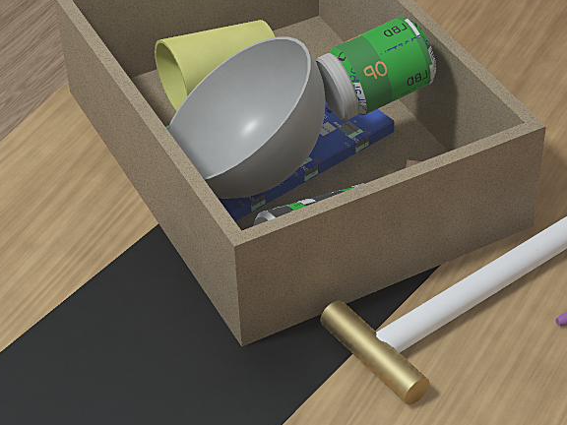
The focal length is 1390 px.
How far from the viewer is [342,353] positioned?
1.174m

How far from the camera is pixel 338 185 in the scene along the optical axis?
1323 millimetres

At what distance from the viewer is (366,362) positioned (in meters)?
1.146

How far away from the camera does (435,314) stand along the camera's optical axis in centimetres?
117.2

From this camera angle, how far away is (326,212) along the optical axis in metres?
1.129

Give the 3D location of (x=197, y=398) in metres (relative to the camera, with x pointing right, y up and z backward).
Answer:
(-0.071, -0.153, -1.143)

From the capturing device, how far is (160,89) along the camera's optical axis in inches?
56.64

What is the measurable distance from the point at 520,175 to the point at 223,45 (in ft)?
1.080

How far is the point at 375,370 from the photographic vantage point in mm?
1140

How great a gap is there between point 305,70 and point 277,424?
0.348 m

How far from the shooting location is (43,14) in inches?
113.79

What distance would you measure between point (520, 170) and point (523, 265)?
83 millimetres

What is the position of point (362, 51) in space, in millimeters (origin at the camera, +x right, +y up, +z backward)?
(71, 144, -1243)

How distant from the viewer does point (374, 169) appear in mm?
1338

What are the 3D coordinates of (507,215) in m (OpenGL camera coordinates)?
(0.202, -0.003, -1.250)
